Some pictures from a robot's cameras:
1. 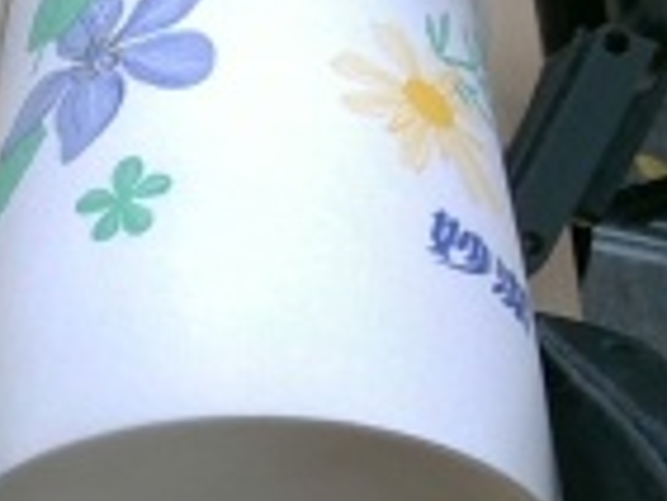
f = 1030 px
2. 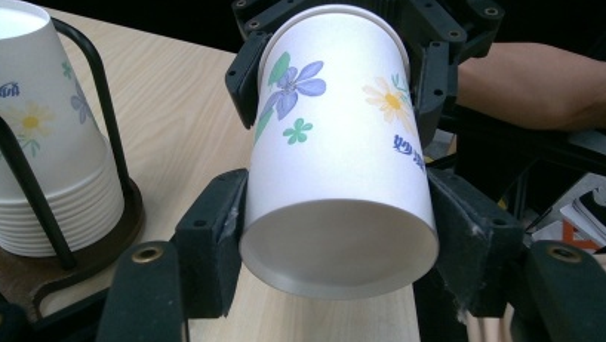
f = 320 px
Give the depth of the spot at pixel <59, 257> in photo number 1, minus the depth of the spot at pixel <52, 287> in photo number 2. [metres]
-0.113 meters
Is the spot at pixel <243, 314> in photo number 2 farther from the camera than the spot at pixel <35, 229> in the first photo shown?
yes
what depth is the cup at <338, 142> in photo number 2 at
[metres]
around 0.074 meters
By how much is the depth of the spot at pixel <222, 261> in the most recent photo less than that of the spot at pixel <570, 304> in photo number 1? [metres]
0.246 meters
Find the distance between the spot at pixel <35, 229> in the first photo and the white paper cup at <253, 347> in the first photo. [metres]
around 0.023 meters
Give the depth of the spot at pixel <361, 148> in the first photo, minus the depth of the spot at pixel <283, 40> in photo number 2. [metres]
-0.020 meters
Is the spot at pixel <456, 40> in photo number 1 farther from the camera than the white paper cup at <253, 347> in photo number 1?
yes
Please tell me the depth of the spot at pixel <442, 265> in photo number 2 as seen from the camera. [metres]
around 0.083 meters
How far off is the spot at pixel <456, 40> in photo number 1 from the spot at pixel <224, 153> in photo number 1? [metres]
around 0.031 meters
